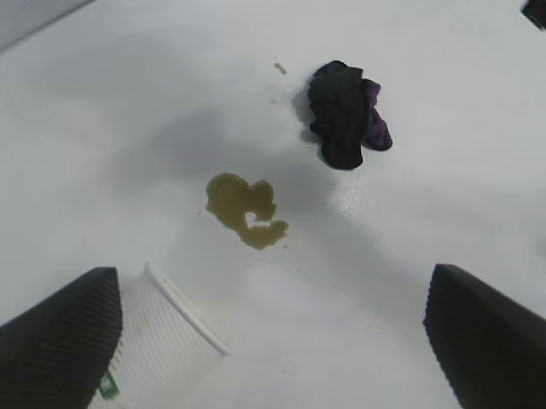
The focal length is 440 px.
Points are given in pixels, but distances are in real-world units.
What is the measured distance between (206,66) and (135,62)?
67mm

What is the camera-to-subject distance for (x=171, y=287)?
377 millimetres

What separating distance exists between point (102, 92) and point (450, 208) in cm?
36.9

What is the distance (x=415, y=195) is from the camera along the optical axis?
46.9cm

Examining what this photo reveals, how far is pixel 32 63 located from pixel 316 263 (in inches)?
12.28

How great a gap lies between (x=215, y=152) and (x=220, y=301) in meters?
0.145

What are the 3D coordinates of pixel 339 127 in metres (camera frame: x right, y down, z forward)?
(0.058, -0.063, 0.422)

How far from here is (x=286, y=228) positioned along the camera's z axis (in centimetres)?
42.9

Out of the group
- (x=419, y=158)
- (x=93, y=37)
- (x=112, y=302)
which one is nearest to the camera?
(x=112, y=302)

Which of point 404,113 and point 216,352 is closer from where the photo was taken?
point 216,352

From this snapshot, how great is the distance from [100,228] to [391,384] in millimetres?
292

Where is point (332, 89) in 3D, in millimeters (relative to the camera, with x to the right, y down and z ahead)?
(51, -99, 419)

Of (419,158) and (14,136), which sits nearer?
(14,136)

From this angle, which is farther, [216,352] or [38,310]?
[216,352]

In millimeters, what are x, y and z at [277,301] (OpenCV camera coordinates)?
(0, 98, 400)

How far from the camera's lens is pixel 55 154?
1.275 feet

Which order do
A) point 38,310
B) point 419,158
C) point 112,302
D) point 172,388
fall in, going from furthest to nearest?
point 419,158 > point 172,388 > point 112,302 > point 38,310

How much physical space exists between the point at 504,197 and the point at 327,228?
0.702ft

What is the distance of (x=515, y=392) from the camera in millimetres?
85

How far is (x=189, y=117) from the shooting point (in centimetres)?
43.3

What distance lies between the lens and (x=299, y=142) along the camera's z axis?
465mm

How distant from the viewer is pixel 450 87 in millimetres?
532

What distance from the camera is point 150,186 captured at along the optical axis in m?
0.405
